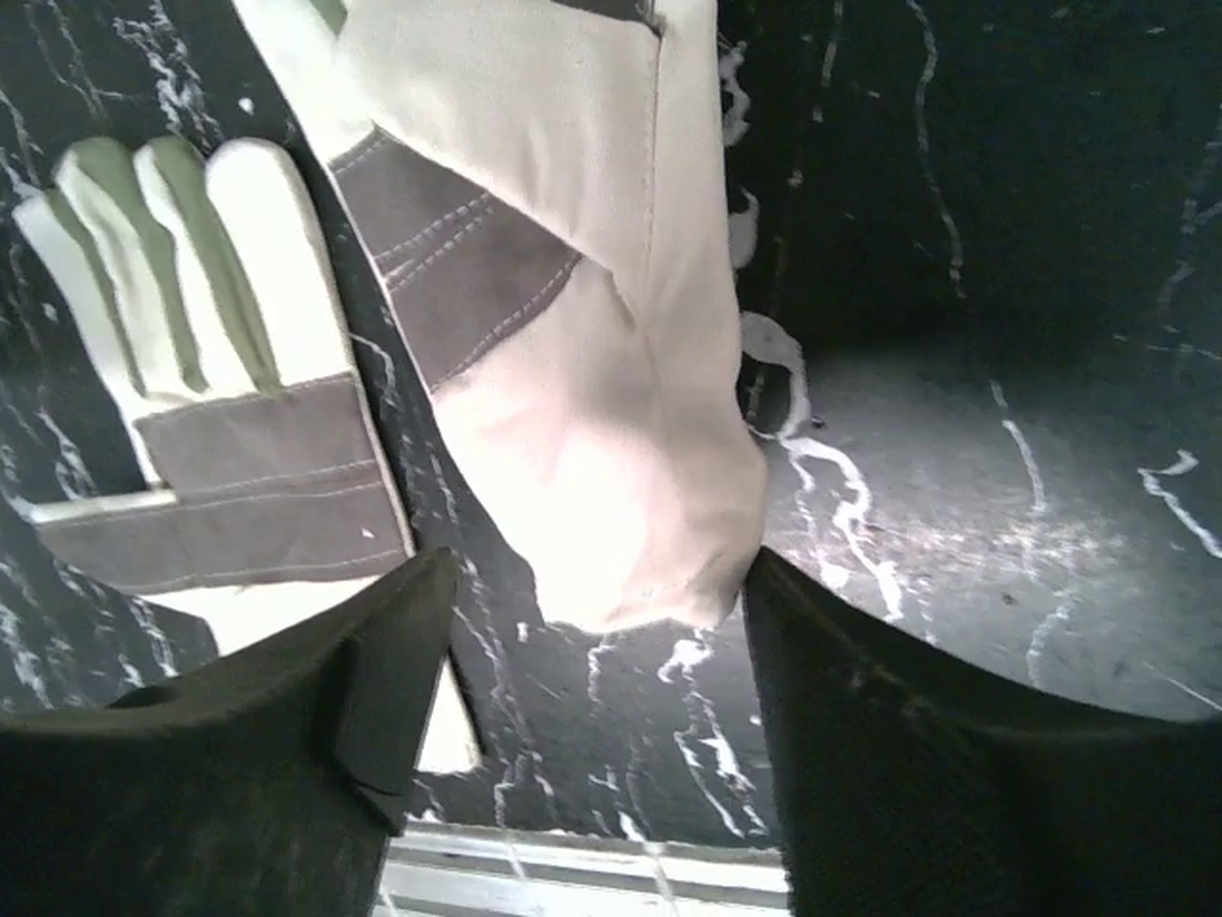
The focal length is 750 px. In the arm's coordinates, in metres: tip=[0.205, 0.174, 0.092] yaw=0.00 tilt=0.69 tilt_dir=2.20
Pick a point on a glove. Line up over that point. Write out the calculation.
Glove: at (520, 151)
Spot straight below the gripper: (626, 542)
Offset right in the picture ≈ -0.032 m
Offset up in the picture ≈ 0.079 m
Picture right, in the arm's axes = (cos(yaw), sin(yaw)) = (cos(0.00), sin(0.00)) = (1.000, 0.000)
Picture up, in the arm's axes = (-sin(yaw), cos(yaw)) = (0.000, 1.000)
Move = offset right * picture right + offset up * picture up = -0.032 * (1.000, 0.000) + 0.079 * (0.000, 1.000) = (-0.032, 0.079) m
New position = tip + move = (0.205, 0.174) + (-0.032, 0.079) = (0.173, 0.253) m
Length of the move = sqrt((-0.032)^2 + 0.079^2) = 0.085 m
Lined up already (within 0.02 m)? 0.085 >= 0.02, so no
